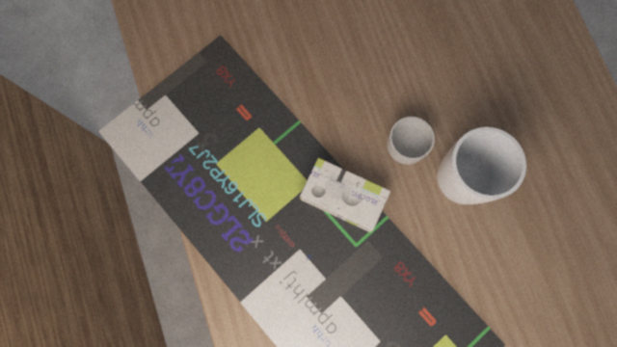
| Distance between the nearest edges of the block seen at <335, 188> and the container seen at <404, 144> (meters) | 0.051 |
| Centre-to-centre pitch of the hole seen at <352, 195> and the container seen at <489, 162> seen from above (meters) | 0.165 |
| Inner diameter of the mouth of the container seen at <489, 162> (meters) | 0.081 |
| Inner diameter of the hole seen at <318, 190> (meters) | 0.019 |
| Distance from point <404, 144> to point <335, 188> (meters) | 0.128 |
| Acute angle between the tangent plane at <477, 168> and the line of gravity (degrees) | 90 |
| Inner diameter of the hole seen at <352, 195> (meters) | 0.028 |
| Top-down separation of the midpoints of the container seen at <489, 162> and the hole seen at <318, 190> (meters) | 0.208 |
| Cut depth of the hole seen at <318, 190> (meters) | 0.011 |
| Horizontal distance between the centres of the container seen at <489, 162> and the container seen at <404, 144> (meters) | 0.092 |
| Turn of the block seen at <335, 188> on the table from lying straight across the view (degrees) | 25 |
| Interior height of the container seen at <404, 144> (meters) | 0.030 |
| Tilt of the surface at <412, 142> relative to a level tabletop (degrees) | 0 |
